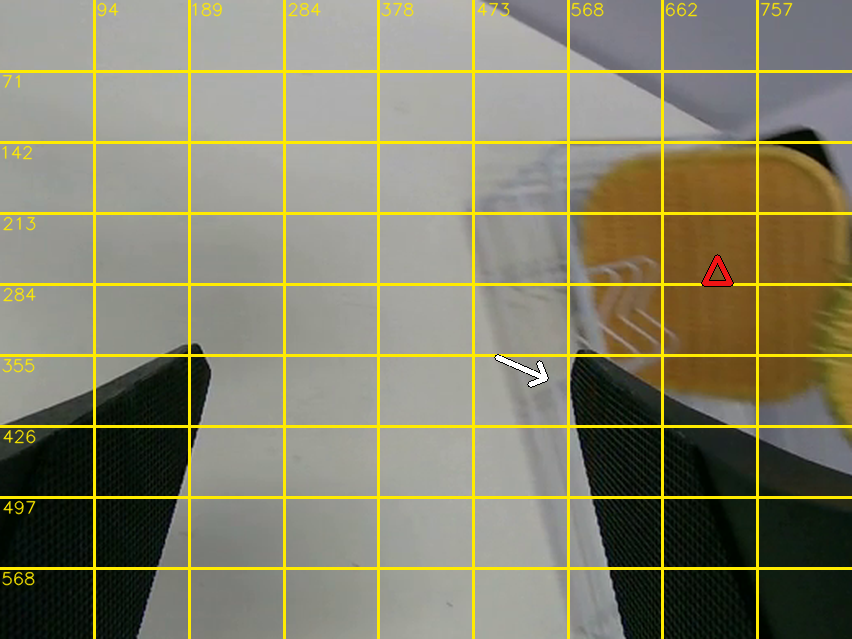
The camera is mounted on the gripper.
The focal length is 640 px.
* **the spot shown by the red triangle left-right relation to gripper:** Right
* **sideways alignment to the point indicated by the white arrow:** Right 11.9 centimetres
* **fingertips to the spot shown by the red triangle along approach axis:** 24.9 centimetres
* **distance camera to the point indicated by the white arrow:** 55.1 centimetres
